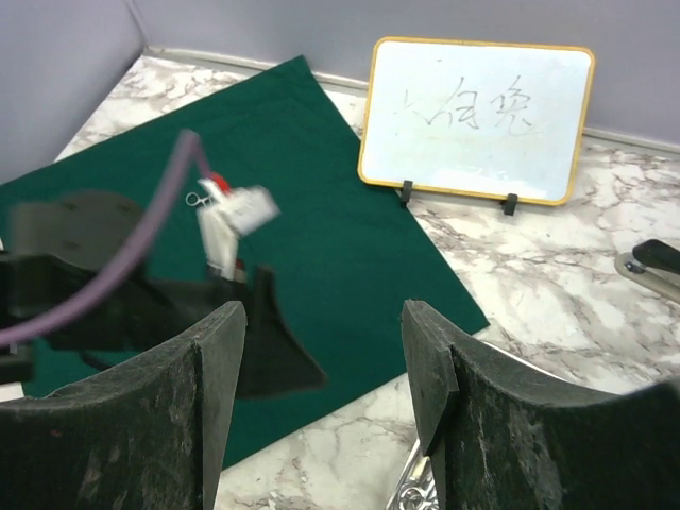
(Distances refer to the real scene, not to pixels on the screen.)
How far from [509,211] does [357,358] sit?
0.293 m

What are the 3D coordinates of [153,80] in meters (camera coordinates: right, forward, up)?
(-0.376, 0.827, 0.353)

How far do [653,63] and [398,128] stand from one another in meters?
0.347

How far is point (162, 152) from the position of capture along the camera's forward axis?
2.374 ft

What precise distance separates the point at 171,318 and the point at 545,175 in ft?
1.690

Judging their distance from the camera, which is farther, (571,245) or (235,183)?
(235,183)

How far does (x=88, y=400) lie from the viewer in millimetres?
64

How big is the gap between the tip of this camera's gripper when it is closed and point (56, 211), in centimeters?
17.7

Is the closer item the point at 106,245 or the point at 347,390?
the point at 106,245

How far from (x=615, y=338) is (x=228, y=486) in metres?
0.502

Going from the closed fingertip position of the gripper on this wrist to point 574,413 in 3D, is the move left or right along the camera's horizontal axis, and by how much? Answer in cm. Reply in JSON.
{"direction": "right", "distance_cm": 3.2}

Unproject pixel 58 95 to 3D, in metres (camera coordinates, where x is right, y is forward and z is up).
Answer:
(-0.521, 0.761, 0.298)

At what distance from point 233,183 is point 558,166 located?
0.487 m

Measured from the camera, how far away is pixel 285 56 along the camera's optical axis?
2.590 ft

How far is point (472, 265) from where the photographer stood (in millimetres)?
577

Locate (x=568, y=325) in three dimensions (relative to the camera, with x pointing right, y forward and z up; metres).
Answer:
(0.288, 0.527, -0.087)

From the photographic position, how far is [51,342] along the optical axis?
10.71 inches

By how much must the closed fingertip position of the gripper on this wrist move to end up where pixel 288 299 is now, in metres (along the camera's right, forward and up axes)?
(-0.067, 0.430, -0.040)

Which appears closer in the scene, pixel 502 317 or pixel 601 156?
pixel 502 317

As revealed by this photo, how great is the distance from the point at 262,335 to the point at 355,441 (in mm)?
245

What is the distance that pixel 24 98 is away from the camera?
708 mm

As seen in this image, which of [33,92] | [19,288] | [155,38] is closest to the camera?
[19,288]

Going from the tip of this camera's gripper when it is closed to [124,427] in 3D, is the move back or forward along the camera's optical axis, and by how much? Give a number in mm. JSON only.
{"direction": "back", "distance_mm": 84}

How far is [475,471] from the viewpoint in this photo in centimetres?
7.5

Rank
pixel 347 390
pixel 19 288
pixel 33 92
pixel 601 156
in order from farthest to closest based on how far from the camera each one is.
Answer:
pixel 33 92 → pixel 601 156 → pixel 347 390 → pixel 19 288

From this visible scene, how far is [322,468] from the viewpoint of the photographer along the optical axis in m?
0.484

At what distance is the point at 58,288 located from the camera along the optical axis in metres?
0.235
